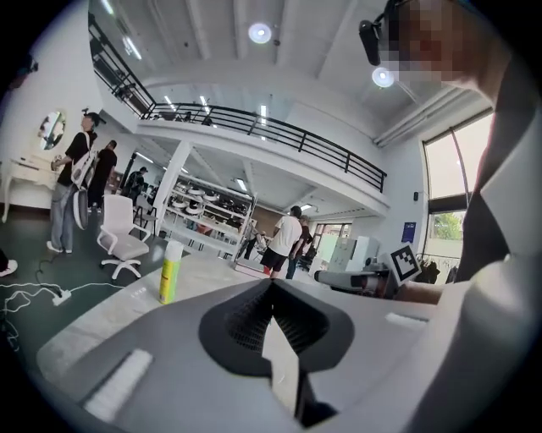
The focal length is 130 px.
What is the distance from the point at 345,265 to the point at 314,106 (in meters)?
4.703

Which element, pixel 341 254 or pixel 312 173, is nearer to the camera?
pixel 312 173

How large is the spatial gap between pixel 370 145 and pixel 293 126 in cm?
251.1

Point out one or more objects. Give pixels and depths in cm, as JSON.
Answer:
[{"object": "yellow-green bottle", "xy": [172, 272], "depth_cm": 34.5}]

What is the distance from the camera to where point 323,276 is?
0.703ft

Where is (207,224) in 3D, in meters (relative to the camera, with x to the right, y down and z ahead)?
(-1.315, 0.178, 2.535)

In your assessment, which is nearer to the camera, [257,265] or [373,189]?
[257,265]

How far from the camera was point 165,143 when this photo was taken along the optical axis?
334.8 cm

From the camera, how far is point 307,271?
17.704 ft

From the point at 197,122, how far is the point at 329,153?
375.3 cm

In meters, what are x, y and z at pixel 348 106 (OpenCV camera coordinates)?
(2.321, -3.256, 2.749)

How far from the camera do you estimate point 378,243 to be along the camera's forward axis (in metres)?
2.565

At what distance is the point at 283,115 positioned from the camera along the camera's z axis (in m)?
4.670

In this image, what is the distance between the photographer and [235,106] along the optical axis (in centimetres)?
470.2

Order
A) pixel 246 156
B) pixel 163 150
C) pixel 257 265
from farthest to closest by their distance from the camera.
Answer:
pixel 163 150
pixel 246 156
pixel 257 265

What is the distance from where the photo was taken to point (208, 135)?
2477 millimetres

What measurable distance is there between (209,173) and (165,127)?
9.567 ft

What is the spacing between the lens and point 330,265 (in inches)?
145.11
